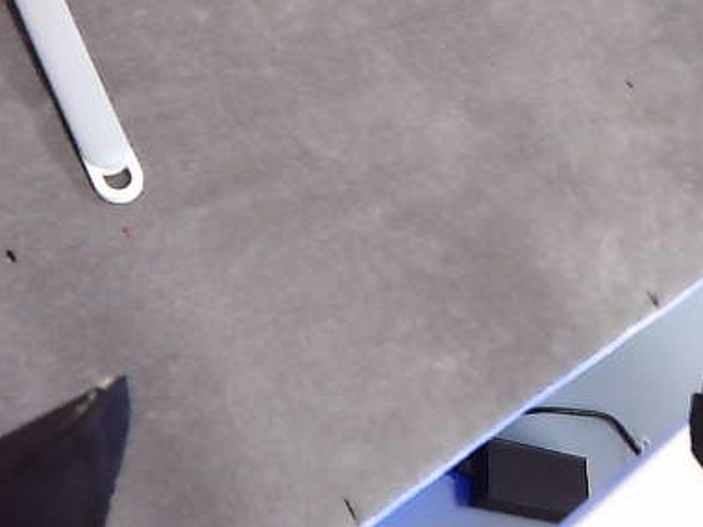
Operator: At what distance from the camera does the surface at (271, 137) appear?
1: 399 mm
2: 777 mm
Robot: 1
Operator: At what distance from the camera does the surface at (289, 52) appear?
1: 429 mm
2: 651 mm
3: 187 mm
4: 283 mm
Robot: 1
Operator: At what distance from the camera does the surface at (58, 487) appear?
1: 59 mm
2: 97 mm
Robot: 2
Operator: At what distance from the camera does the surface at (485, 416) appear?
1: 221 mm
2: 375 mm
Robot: 2
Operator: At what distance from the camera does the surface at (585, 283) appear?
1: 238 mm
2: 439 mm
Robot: 2
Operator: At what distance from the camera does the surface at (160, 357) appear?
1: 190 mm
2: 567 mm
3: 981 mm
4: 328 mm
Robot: 4
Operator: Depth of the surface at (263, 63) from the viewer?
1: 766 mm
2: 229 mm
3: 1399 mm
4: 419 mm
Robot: 4
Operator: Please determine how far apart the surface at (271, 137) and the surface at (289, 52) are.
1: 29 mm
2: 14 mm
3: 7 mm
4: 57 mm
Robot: 4
